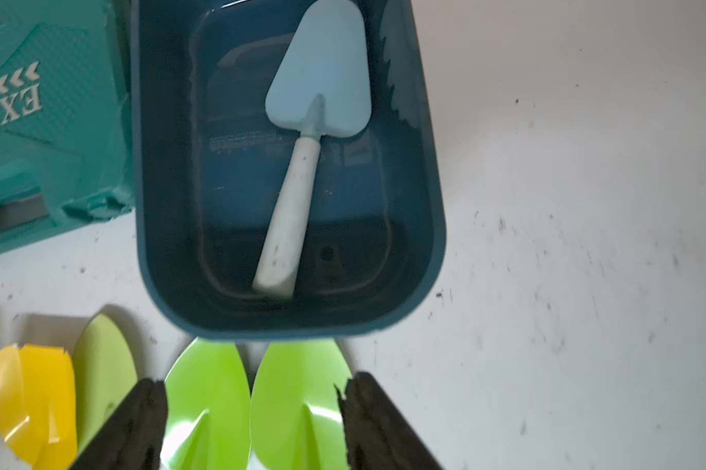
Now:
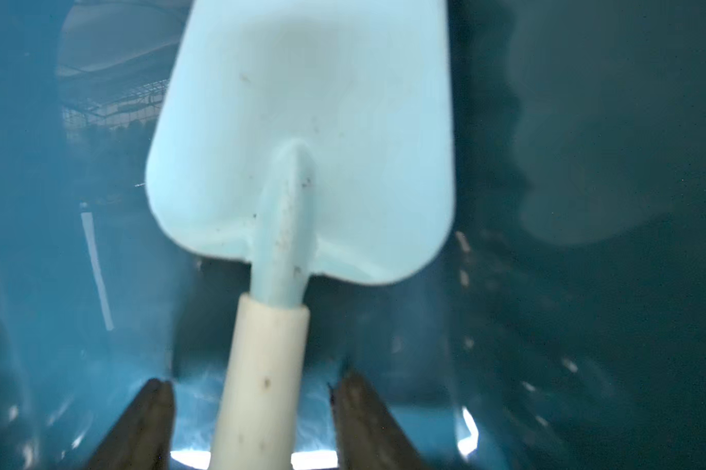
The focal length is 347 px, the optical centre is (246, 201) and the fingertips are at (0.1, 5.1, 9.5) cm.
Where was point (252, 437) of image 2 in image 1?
[298, 174]
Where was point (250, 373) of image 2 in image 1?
[299, 156]
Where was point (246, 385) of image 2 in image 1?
[297, 159]
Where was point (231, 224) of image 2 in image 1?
[291, 117]
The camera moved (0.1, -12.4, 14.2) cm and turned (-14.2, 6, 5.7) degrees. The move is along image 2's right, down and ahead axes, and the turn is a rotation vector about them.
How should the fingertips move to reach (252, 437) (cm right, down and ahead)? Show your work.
In image 1: (298, 174)
Lens distortion: small
With the camera's turn undone = (298, 174) rotated by (14.2, -6, -5.7) degrees = (255, 81)
Shift in y = 81 − 437 = -356 px
Pixels from centre = 81 − 201 = -120 px
Depth = (focal length × move down − pixels from centre × move ahead) ÷ shift = (347 × (-12.4) − (-120) × 14.2) ÷ (-356) = (-4302.8 − (-1704)) ÷ (-356) = -2598.8 ÷ (-356) = 7.3 cm
Right of the camera ≈ 0.1 cm
Down from the camera ≈ 4.7 cm
From the fingertips = (right, down, depth) − fingertips = (0.1, 4.7, 7.3) − (0.1, 5.1, 9.5) = (0.0, -0.4, -2.2) cm
Would closing now pinch that exact spot? maybe
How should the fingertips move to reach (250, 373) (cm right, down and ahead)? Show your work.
In image 1: (299, 156)
Lens distortion: small
With the camera's turn undone = (299, 156) rotated by (14.2, -6, -5.7) degrees = (255, 61)
Shift in y = 61 − 373 = -312 px
Pixels from centre = 61 − 201 = -140 px
Depth = (focal length × move down − pixels from centre × move ahead) ÷ shift = (347 × (-12.4) − (-140) × 14.2) ÷ (-312) = (-4302.8 − (-1988)) ÷ (-312) = -2314.8 ÷ (-312) = 7.4 cm
Right of the camera ≈ 0.1 cm
Down from the camera ≈ 3.4 cm
From the fingertips = (right, down, depth) − fingertips = (0.1, 3.4, 7.4) − (0.1, 5.1, 9.5) = (0.0, -1.7, -2.1) cm
Would closing now pinch that exact spot? no
